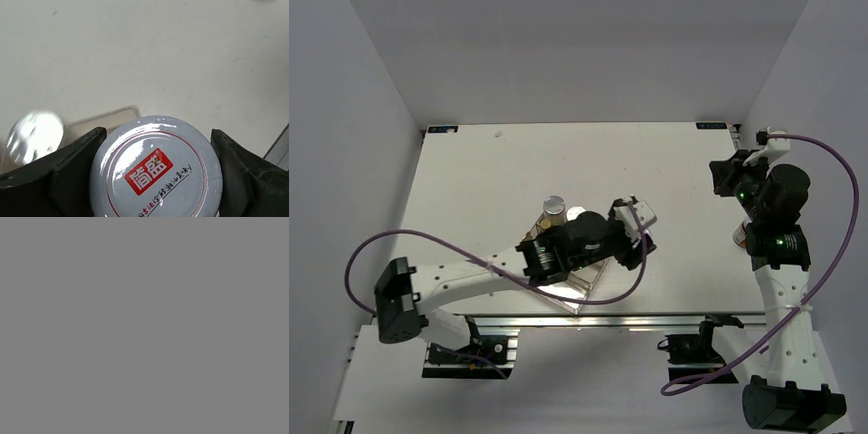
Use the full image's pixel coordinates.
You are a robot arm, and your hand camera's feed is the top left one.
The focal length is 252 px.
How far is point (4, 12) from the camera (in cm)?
50.7
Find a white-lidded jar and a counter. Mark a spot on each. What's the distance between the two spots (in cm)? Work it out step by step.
White-lidded jar: pixel (154, 168), depth ≈ 10.5 cm
Counter: pixel (127, 46), depth ≈ 48.0 cm
Difference across the image ≈ 15.6 cm
Depth difference = 48.0 - 10.5 = 37.5 cm
Distance = sqrt(difference across the image^2 + depth difference^2) = sqrt(15.6^2 + 37.5^2) = 40.6 cm
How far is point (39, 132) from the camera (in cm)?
25.7
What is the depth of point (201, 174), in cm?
10.6
